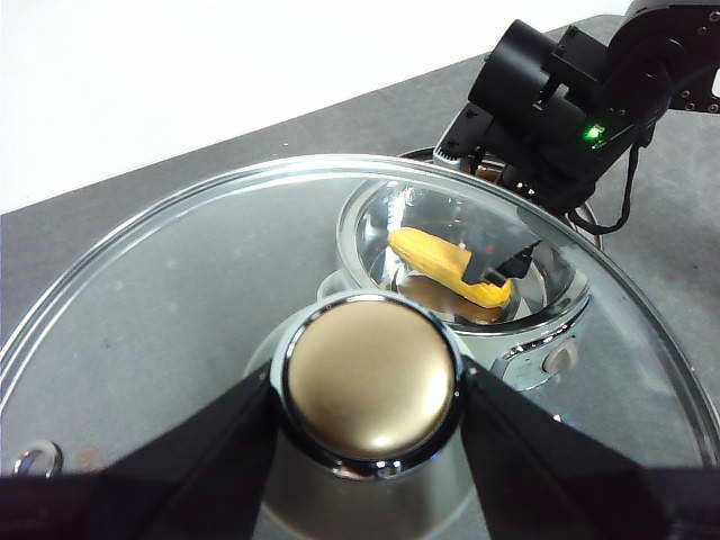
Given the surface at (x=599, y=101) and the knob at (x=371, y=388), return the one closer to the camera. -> Should be the knob at (x=371, y=388).
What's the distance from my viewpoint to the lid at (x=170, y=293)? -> It's roughly 0.558 m from the lens.
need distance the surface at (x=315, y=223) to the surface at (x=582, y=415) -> ~0.328 m
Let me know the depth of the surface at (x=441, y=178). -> 0.259 m or so.
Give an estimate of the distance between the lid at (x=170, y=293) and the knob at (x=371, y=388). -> Estimated: 0.503 m.
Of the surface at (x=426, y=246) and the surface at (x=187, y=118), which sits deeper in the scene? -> The surface at (x=187, y=118), by depth.
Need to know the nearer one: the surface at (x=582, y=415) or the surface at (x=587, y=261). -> It looks like the surface at (x=587, y=261) is nearer.
